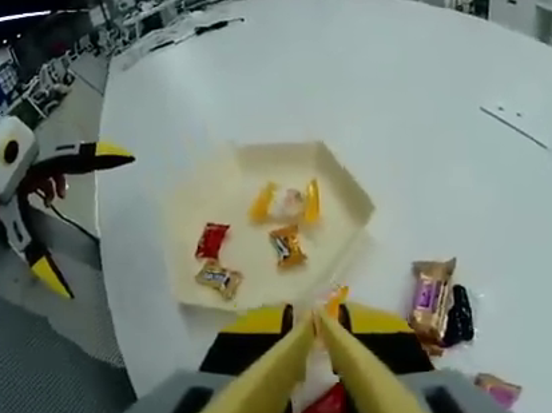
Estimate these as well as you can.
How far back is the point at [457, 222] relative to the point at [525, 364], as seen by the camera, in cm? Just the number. 10.3
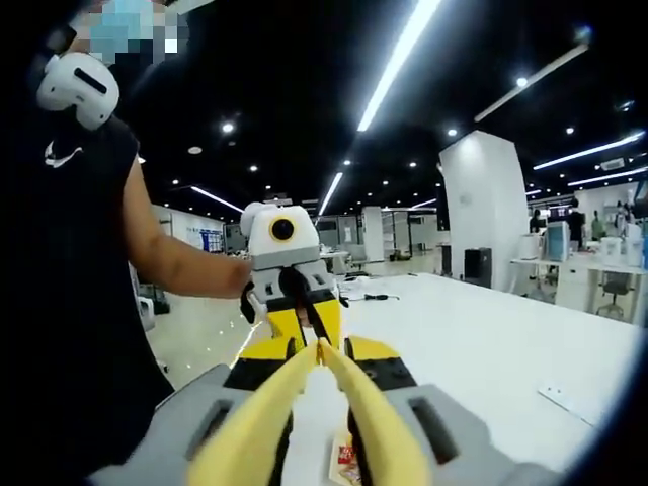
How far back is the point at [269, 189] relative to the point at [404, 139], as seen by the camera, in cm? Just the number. 193.1
